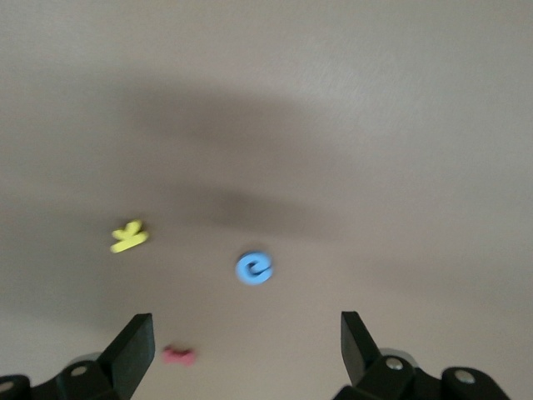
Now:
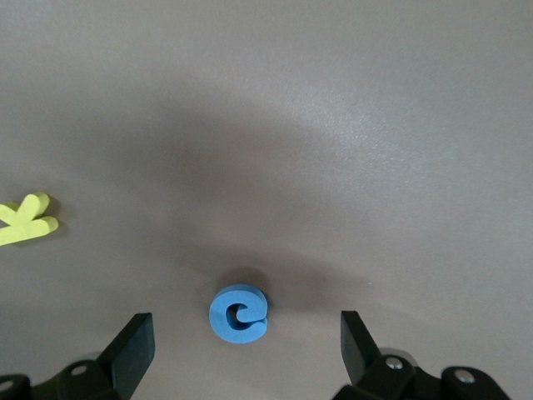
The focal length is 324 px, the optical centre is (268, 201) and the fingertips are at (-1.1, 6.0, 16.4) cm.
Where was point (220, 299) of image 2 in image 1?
[242, 262]
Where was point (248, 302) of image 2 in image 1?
[259, 259]
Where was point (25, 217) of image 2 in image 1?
[130, 234]
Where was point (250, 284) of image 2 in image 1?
[258, 249]
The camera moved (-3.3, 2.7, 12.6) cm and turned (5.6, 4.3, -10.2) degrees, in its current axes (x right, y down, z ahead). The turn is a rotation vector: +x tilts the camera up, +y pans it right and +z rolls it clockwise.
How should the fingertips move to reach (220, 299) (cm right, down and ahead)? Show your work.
In image 1: (242, 262)
Lens distortion: small, but the shift is too small to rely on once the turn is undone
Depth by eye ≈ 17.0 cm
Right of the camera = (x − centre x) × depth / focal length = (220 − 268) × 17.0 / 324 = -2.5 cm
Down from the camera = (y − centre y) × depth / focal length = (299 − 201) × 17.0 / 324 = 5.1 cm
From the fingertips = (right, down, depth) − fingertips = (-2.5, 5.1, 17.0) − (-1.1, 6.0, 16.4) = (-1.4, -0.9, 0.6) cm
Between the fingers? maybe
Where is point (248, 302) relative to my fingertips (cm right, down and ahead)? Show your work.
In image 1: (259, 259)
Lens distortion: small
With the camera's turn undone = (259, 259) rotated by (-5.6, -4.3, 10.2) degrees = (221, 288)
Disparity in x = 221 − 248 = -27 px
Pixels from centre = 221 − 268 = -47 px
Depth = (focal length × move right − pixels from centre × move ahead) / disparity = (324 × (-3.3) − (-47) × 12.6) / (-27) = (-1069.2 − (-592.2)) / (-27) = -477 / (-27) = 17.7 cm
Right of the camera = (x − centre x) × depth / focal length = (248 − 268) × 17.7 / 324 = -1.1 cm
Down from the camera = (y − centre y) × depth / focal length = (302 − 201) × 17.7 / 324 = 5.5 cm
From the fingertips = (right, down, depth) − fingertips = (-1.1, 5.5, 17.7) − (-1.1, 6.0, 16.4) = (0.0, -0.5, 1.3) cm
Between the fingers? maybe
